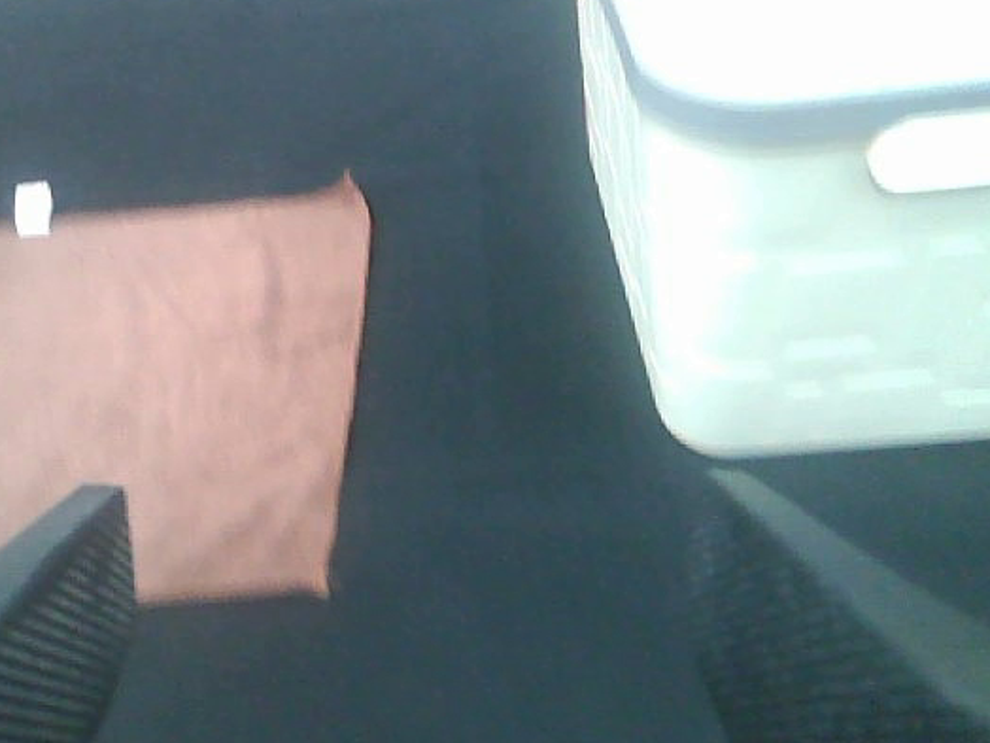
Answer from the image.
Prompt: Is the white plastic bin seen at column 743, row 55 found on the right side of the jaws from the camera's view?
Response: yep

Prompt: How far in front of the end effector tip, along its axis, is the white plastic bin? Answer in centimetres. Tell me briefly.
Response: Around 27.1 cm forward.

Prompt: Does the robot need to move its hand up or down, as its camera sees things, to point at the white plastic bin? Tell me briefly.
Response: Up, in the image.

